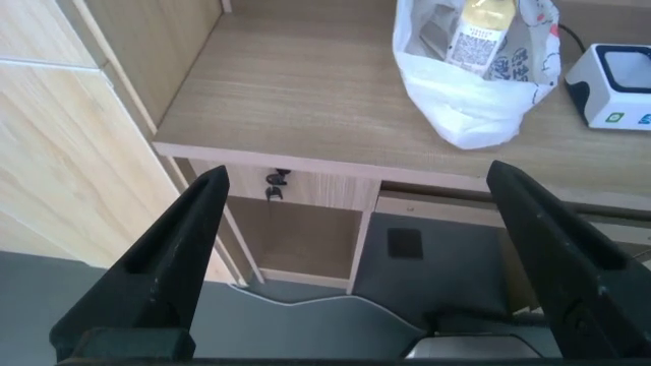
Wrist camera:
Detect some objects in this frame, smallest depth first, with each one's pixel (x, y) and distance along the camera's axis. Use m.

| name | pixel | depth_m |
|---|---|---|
| yellow bottle | [482, 26] | 0.399 |
| white plastic bag | [469, 110] | 0.421 |
| white scanner device | [609, 85] | 0.446 |

